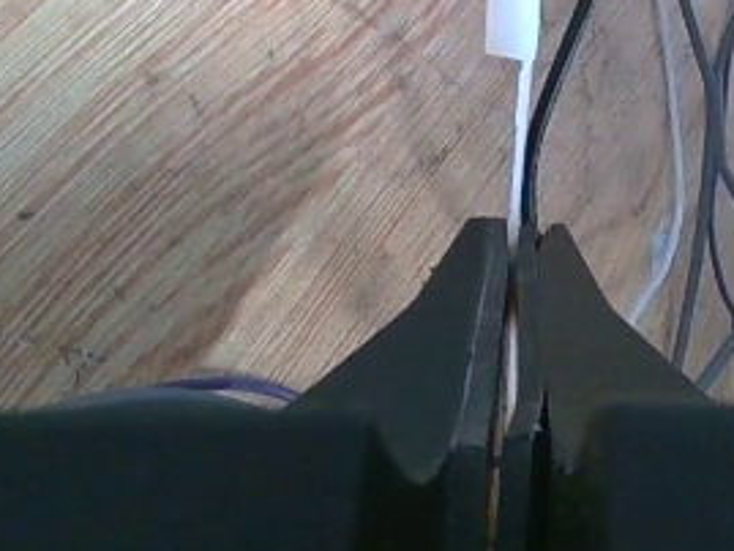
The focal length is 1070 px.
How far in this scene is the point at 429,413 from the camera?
82 millimetres

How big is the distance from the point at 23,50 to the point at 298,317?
0.055m

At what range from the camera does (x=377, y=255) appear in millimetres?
175

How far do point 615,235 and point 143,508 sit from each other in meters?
0.203

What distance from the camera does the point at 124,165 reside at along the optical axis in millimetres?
142

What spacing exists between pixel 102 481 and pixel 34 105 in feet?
0.347

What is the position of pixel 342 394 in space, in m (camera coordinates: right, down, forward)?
(-0.002, 0.009, 0.088)

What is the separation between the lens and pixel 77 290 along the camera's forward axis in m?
0.137

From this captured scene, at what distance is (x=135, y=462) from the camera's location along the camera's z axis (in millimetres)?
36

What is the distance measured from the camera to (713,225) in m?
0.262

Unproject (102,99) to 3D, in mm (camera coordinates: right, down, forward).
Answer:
(-33, -23, 140)

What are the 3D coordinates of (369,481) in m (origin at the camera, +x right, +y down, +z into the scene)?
(0.000, 0.008, 0.042)

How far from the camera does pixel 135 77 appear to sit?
5.64 inches

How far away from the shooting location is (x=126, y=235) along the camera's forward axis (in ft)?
0.467

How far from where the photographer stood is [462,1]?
193 mm

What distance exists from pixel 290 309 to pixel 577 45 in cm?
9.6

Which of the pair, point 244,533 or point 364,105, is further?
point 364,105

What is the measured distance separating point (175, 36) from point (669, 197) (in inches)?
5.49

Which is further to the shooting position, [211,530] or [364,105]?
[364,105]

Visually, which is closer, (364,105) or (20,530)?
(20,530)

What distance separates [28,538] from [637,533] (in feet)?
0.061
